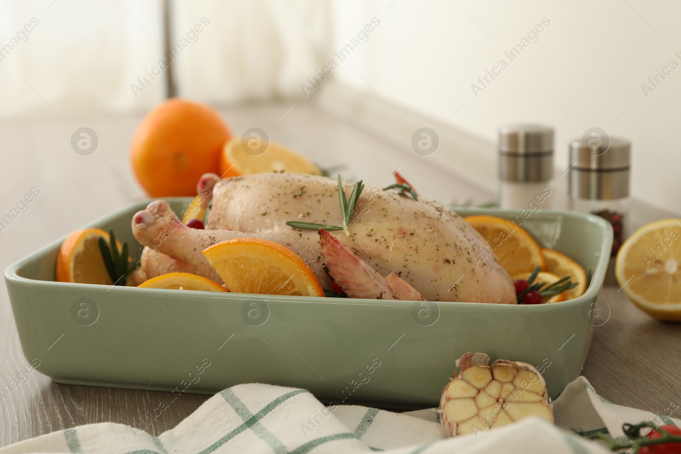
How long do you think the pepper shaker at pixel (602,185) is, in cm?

About 10.1 cm.

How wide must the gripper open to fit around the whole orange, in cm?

About 8.1 cm.

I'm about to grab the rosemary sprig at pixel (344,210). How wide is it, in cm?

About 4.5 cm.

